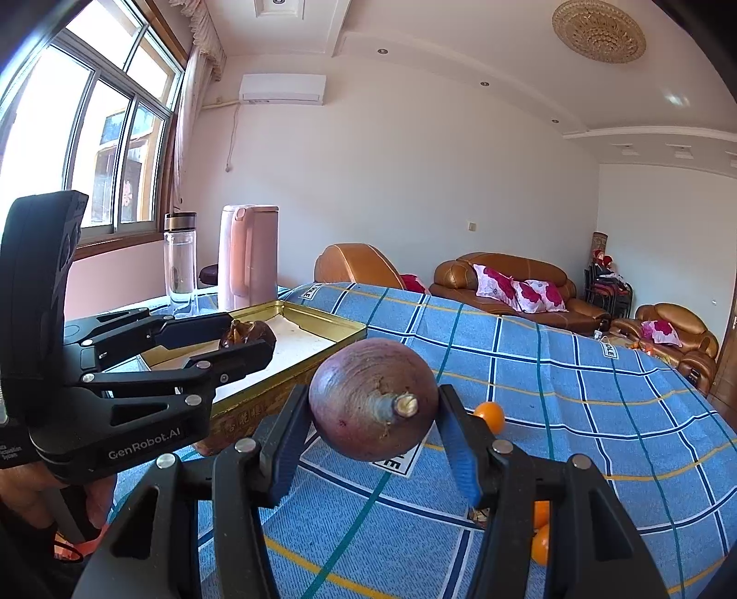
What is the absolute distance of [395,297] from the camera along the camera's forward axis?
1.814 feet

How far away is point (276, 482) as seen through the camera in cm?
6.6

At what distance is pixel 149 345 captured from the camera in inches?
5.45

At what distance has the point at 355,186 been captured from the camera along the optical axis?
243.0 centimetres

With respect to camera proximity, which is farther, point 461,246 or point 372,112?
point 461,246

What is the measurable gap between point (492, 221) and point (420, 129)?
127.4 centimetres

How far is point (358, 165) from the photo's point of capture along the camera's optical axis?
2363 millimetres

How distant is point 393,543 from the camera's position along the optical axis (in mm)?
146

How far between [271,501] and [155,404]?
2.43 inches

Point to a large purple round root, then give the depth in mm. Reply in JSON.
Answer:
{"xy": [373, 399], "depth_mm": 90}

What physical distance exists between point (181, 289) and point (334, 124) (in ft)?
8.109

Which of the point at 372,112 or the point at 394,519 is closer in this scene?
the point at 394,519

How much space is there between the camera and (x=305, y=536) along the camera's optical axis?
0.144m

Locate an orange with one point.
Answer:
(491, 415)

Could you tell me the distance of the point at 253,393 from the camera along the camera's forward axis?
231 millimetres

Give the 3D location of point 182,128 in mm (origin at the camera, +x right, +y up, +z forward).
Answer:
(-1490, 1484, 1475)

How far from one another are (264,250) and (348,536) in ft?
1.656

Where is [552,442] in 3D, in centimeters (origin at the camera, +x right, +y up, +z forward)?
(19.9, -13.7, 24.1)

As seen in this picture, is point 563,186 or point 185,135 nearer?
point 185,135
